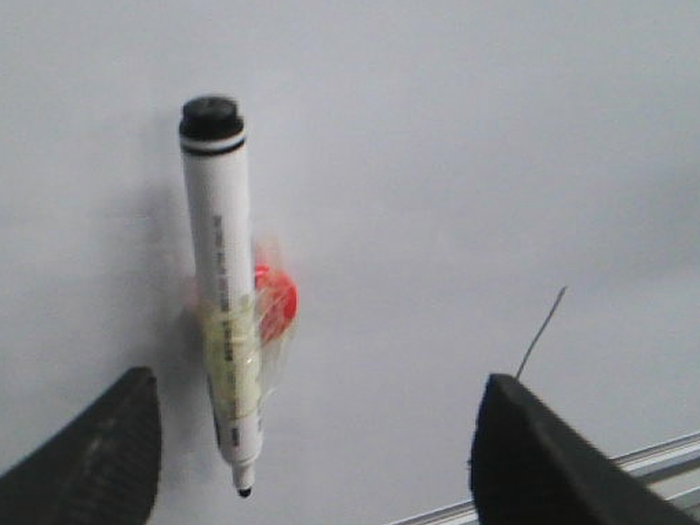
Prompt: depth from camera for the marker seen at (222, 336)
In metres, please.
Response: Estimated at 0.182 meters.

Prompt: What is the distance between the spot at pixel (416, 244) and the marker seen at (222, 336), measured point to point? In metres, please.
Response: Just about 0.074 meters.

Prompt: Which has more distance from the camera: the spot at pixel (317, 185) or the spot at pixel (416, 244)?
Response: My answer is the spot at pixel (416, 244).

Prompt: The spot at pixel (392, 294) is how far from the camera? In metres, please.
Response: That's 0.231 meters.

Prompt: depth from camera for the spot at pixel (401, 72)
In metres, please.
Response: About 0.183 meters.

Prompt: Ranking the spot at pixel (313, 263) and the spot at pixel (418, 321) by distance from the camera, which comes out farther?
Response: The spot at pixel (418, 321).

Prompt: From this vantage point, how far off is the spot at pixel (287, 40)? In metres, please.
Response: It's about 0.163 meters away.

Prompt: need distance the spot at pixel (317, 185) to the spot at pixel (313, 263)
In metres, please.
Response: Close to 0.028 meters.

